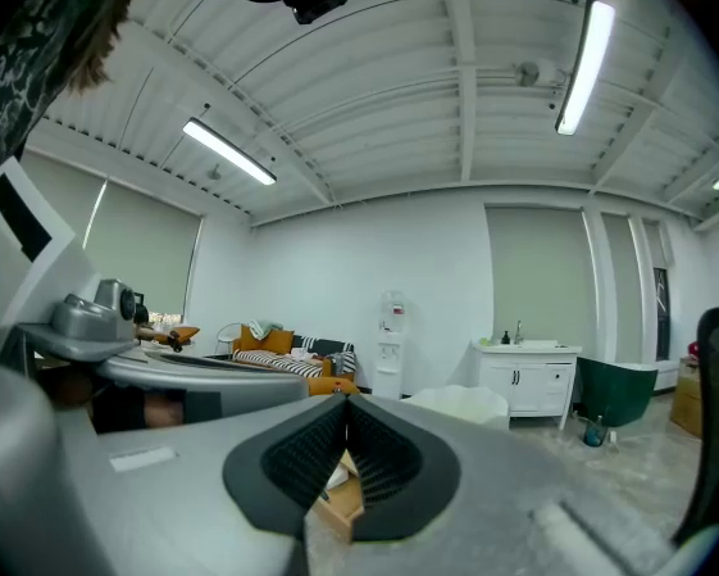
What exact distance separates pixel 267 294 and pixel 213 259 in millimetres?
1123

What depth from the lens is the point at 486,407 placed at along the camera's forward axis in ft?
3.508

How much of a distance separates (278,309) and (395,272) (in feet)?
6.269

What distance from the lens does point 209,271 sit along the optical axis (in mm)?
2728

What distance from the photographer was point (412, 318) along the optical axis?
2.216 metres

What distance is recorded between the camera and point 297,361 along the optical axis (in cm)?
216.7

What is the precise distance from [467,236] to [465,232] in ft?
0.171

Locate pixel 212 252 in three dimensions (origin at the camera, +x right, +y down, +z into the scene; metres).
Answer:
(-2.479, -0.639, 2.764)

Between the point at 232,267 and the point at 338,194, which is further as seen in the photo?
the point at 232,267

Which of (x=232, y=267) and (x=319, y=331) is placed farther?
(x=232, y=267)

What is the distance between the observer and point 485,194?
83.60 inches

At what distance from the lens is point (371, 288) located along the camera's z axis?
8.084ft

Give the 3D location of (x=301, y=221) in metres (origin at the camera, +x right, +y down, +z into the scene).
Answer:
(-0.957, -1.128, 3.096)

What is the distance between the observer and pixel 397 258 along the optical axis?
240.3cm

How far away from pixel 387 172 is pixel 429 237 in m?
1.005

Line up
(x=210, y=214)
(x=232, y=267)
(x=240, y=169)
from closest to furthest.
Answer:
(x=240, y=169), (x=210, y=214), (x=232, y=267)

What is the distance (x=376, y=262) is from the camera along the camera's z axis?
2.497 metres

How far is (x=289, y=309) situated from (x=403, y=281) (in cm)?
176.3

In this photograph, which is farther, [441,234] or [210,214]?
[210,214]

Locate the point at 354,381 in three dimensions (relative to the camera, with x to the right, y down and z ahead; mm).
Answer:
(-58, 1197, 2315)

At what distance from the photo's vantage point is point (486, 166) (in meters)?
1.946

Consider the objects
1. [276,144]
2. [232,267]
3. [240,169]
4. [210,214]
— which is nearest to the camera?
[276,144]

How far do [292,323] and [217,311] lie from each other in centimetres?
143.9
